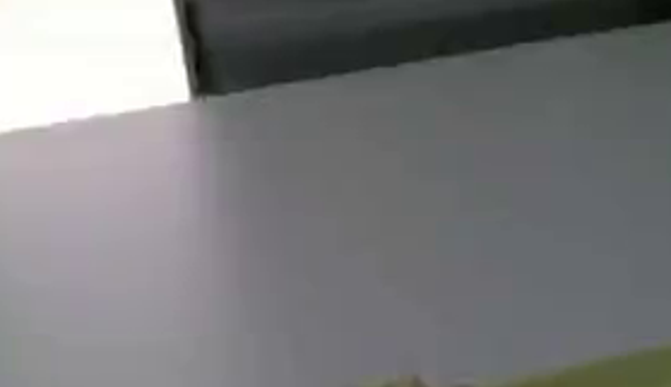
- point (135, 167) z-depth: 0.510 meters
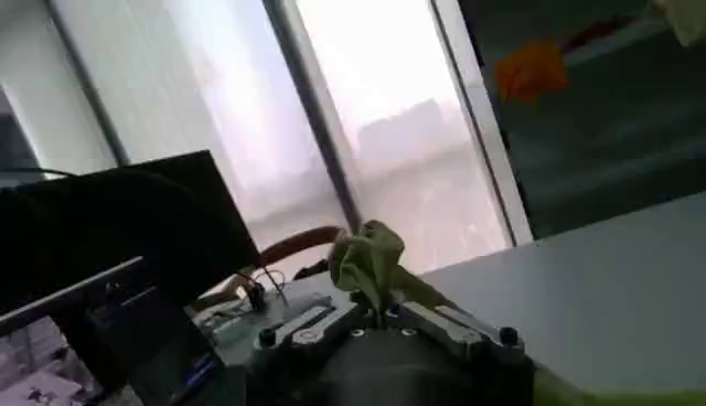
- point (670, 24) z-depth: 0.979 meters
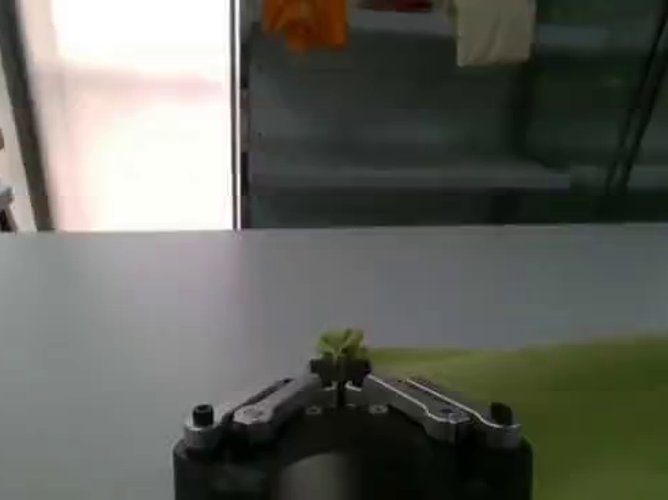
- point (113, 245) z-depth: 0.498 meters
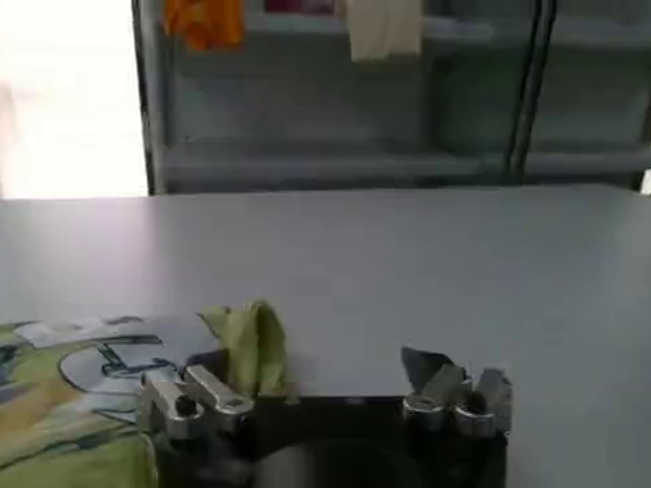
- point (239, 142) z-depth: 1.445 meters
